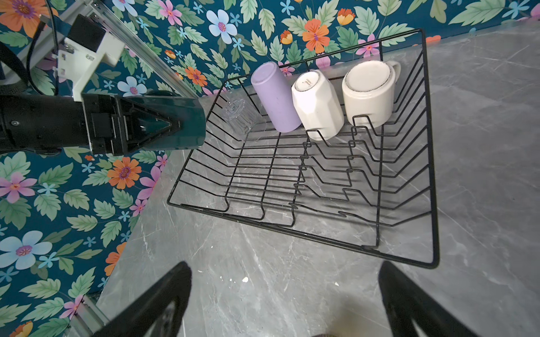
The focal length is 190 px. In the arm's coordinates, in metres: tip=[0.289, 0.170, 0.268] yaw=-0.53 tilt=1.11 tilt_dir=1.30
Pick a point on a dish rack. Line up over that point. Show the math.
Dish rack: at (344, 192)
Spot straight below the gripper: (358, 289)
Gap right in the picture ≈ 0.008 m, ignoring height (the point only appears left of the landing spot because of the viewpoint)
Gap up in the picture ≈ 0.140 m
Picture right, in the arm's axes = (cos(yaw), sin(yaw)) = (cos(-0.53), sin(-0.53)) = (0.863, -0.506)
Picture up, in the arm's axes = (-sin(yaw), cos(yaw)) = (0.506, 0.863)
Move = gap right × picture right + gap up × picture up = 0.008 × (0.863, -0.506) + 0.140 × (0.506, 0.863) = (0.078, 0.117) m
Target = tip + move = (0.289, 0.170) + (0.078, 0.117) = (0.367, 0.287) m
Length of the move = √(0.078² + 0.117²) = 0.141 m
Lined up already (within 0.02 m)? 0.141 ≥ 0.02, so no
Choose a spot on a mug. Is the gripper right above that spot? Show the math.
Mug: at (368, 84)
Spot straight below the gripper: (358, 289)
Gap right in the picture ≈ 0.087 m
Gap up in the picture ≈ 0.256 m
Picture right, in the arm's axes = (cos(yaw), sin(yaw)) = (cos(-0.53), sin(-0.53)) = (0.863, -0.506)
Picture up, in the arm's axes = (-sin(yaw), cos(yaw)) = (0.506, 0.863)
Move = gap right × picture right + gap up × picture up = 0.087 × (0.863, -0.506) + 0.256 × (0.506, 0.863) = (0.205, 0.177) m
Target = tip + move = (0.289, 0.170) + (0.205, 0.177) = (0.494, 0.347) m
Length of the move = √(0.205² + 0.177²) = 0.271 m
Lined up (within 0.02 m)? 0.271 ≥ 0.02, so no
